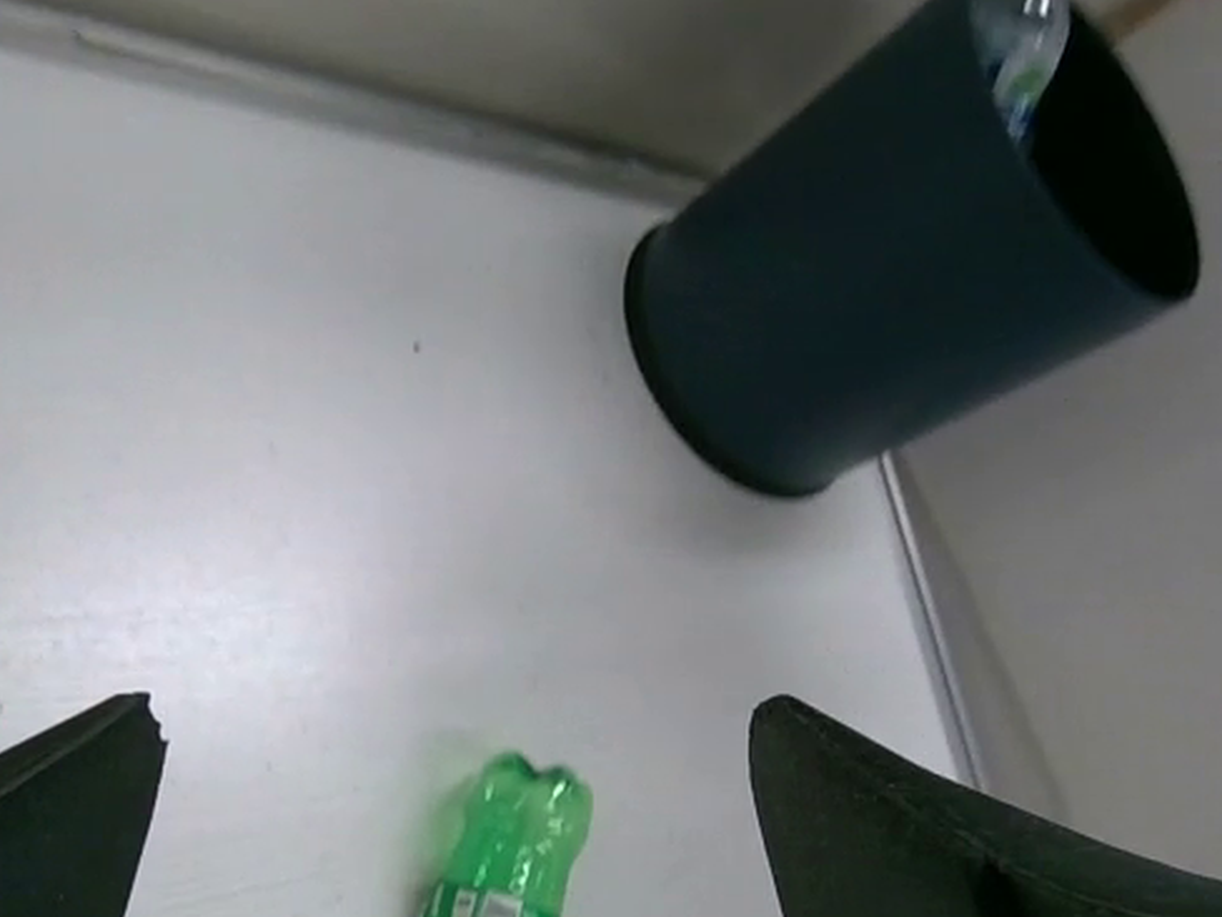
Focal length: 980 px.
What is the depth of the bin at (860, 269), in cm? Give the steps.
Actual span: about 20.4 cm
Opposite edges: (820, 94), (979, 404)
Span in the image = sqrt((979 - 820)^2 + (404 - 94)^2) = 348 px
Distance from the camera = focal length * actual span / span in the image = 980 * 20.4 / 348 = 57.4 cm
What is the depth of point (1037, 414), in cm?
76.1
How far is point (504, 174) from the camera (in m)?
0.656
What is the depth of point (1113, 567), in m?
0.723
